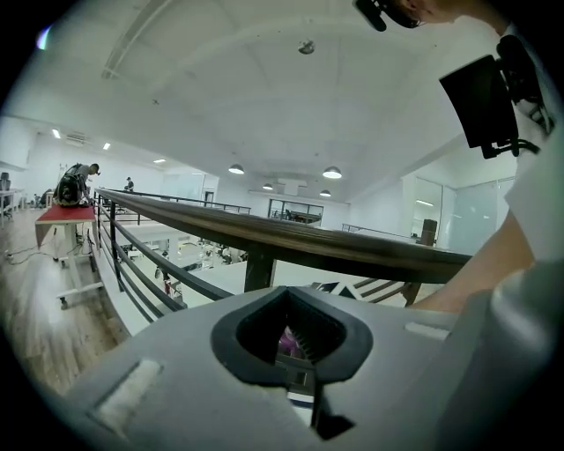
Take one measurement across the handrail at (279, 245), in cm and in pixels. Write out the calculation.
True span ≈ 7.7 cm
Opposite edges: (277, 259), (285, 221)
Apparent span = sqrt((285 - 277)^2 + (259 - 221)^2) = 39 px
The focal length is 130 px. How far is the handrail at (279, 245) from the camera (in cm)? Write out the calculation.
Distance = focal length * true span / apparent span = 130 * 7.7 / 39 = 25.7 cm
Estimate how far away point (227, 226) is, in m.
0.28
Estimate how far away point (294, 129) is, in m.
3.42
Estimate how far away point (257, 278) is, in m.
0.27
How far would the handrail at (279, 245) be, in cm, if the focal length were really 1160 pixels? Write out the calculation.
Distance = focal length * true span / apparent span = 1160 * 7.7 / 39 = 229.0 cm
